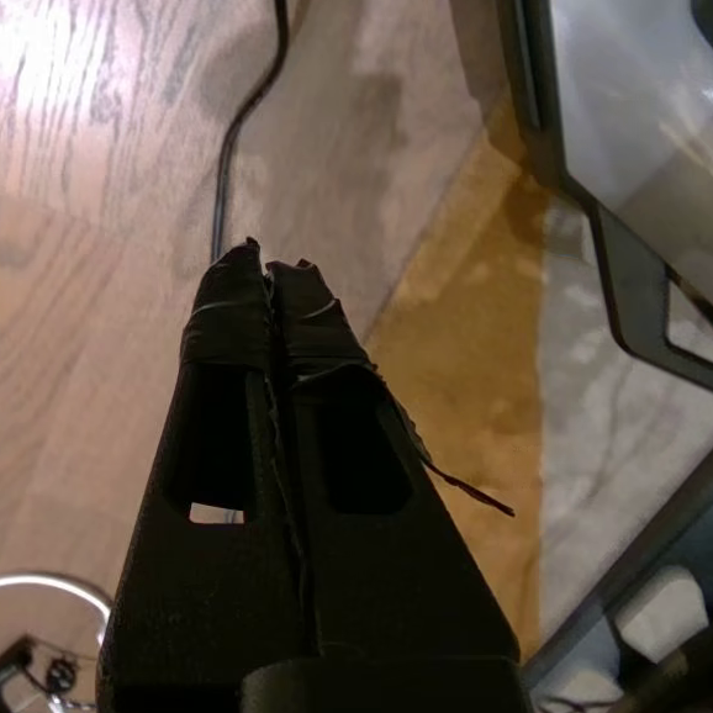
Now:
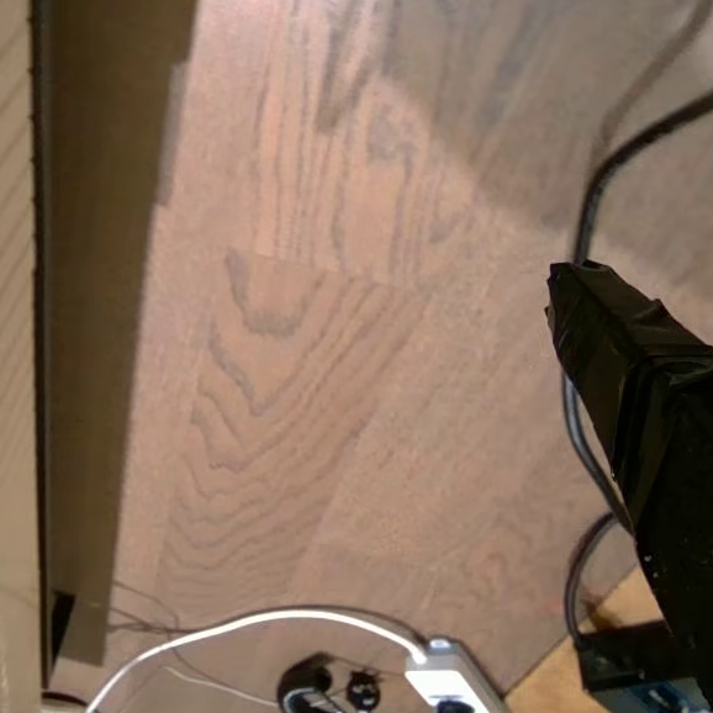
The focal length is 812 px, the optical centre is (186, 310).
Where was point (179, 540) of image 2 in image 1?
out of view
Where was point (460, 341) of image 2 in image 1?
[148, 280]
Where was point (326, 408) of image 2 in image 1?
[47, 343]
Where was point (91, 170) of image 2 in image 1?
out of view
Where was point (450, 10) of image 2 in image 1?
[145, 19]
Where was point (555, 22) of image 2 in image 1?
[205, 39]
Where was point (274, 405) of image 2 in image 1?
[6, 338]
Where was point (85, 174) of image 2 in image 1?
out of view
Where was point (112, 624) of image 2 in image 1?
out of view
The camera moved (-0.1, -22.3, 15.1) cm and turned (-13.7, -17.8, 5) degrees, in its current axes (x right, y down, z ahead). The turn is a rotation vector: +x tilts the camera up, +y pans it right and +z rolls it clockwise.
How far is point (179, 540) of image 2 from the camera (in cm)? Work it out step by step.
Match in image 1: out of view, so can't triangulate
Depth by eye: about 76.6 cm
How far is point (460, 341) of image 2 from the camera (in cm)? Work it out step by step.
Match in image 1: (148, 280)
Lens distortion: small
Corrected for the turn = (148, 280) rotated by (13.7, 17.8, -5) degrees = (398, 66)
Parallax in y = 66 - 341 = -275 px
Pixels from centre = 66 - 310 = -244 px
Depth = (focal length * move down - pixels from centre * move ahead) / parallax = (812 * (-22.3) - (-244) * 15.1) / (-275) = (-18107.6 - (-3684.4)) / (-275) = -14423.2 / (-275) = 52.4 cm
